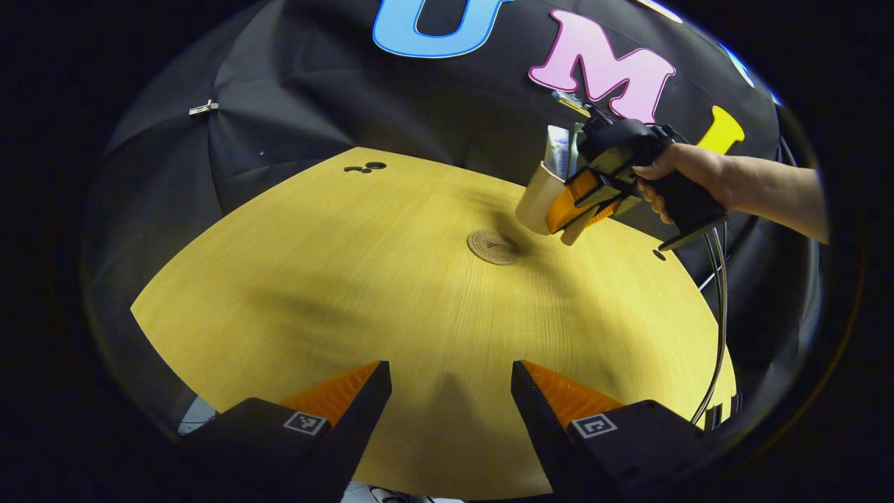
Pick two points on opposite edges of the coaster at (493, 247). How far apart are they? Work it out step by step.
True size ≈ 8.8 cm
Edges: (468, 238), (517, 256)
Size in pixels = √((517 − 468)² + (256 − 238)²) = 52 px
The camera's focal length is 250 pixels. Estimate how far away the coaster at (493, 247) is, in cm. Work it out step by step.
Distance = focal length × true size / size in pixels = 250 × 8.8 / 52 = 42.3 cm
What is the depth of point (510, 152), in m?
0.604
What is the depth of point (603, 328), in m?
0.304
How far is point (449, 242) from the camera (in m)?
0.388
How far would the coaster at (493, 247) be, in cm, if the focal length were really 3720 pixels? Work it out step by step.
Distance = focal length × true size / size in pixels = 3720 × 8.8 / 52 = 629.5 cm
